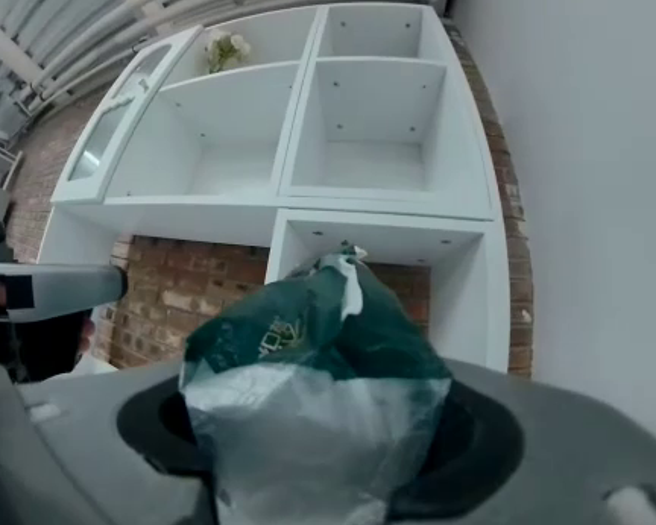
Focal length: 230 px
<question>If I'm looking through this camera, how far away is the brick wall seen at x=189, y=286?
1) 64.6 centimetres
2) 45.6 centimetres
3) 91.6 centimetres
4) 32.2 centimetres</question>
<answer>1)</answer>
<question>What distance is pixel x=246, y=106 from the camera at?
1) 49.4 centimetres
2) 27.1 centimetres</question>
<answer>1)</answer>
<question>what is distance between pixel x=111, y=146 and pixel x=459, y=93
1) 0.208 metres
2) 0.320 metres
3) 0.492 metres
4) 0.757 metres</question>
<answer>4)</answer>
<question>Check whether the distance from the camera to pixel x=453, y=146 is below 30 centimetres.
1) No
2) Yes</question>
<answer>1)</answer>
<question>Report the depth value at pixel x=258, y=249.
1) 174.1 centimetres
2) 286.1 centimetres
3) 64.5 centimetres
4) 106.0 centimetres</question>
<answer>3)</answer>
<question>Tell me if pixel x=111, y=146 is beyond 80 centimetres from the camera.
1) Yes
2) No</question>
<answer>2)</answer>
